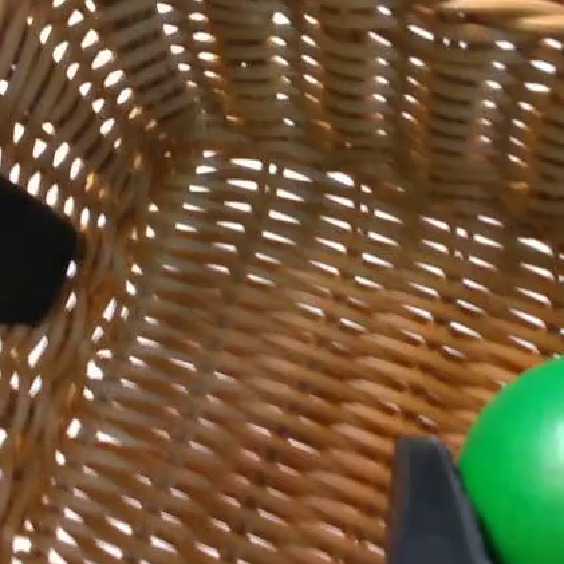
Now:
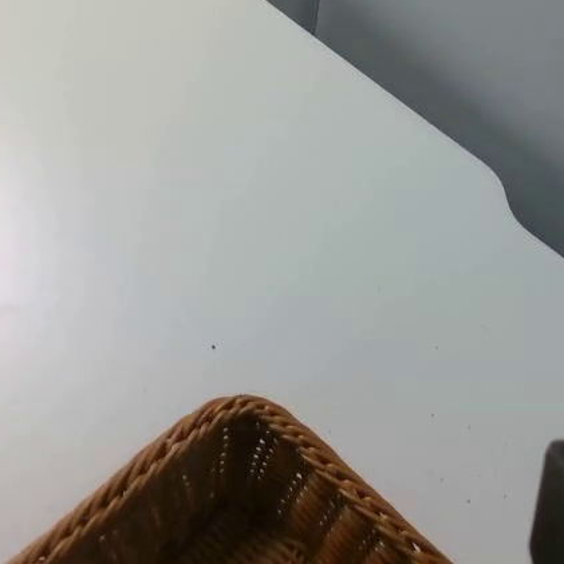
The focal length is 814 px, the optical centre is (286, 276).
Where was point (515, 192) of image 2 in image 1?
out of view
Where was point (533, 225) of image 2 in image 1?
out of view
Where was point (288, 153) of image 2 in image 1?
out of view
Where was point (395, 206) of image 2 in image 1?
out of view
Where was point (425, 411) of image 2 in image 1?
out of view
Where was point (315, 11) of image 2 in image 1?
out of view
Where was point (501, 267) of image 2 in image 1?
out of view
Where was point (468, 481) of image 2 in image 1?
out of view
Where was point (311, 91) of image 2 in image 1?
out of view
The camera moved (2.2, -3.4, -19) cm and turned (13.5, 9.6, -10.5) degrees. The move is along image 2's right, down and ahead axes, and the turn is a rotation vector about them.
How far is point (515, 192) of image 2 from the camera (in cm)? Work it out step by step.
Same point in image 1: out of view, so can't triangulate
Estimated depth ~ 71.8 cm
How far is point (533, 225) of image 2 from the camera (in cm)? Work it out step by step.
Same point in image 1: out of view, so can't triangulate
Estimated depth ~ 71.9 cm
